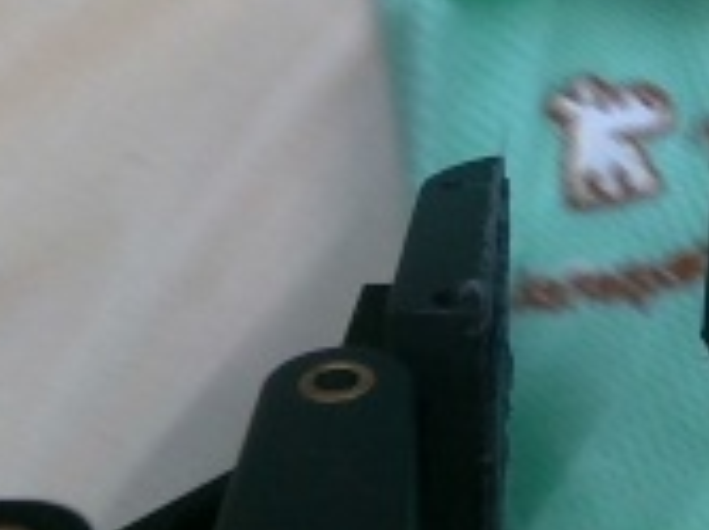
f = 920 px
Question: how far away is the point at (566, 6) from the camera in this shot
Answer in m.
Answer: Approximately 0.154m.

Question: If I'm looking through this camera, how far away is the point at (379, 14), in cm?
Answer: Approximately 16.0cm.

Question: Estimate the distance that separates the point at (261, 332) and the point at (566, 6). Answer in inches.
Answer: Approximately 2.9in.

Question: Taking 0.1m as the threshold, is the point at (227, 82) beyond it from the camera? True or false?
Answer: True.

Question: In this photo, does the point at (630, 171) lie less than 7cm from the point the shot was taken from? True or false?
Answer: False.

